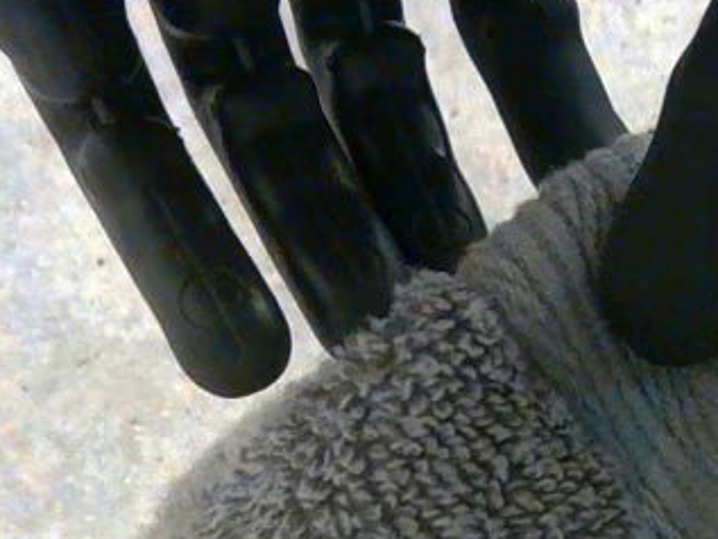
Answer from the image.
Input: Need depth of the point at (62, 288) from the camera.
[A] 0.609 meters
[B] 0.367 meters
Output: A
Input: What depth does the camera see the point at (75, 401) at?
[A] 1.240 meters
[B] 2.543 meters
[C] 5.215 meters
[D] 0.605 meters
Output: D
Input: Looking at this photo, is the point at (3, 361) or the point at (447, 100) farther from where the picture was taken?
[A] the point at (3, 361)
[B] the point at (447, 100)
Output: B
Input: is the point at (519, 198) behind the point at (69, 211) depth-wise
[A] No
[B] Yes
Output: B
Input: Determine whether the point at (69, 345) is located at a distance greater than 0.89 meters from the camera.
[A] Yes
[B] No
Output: B
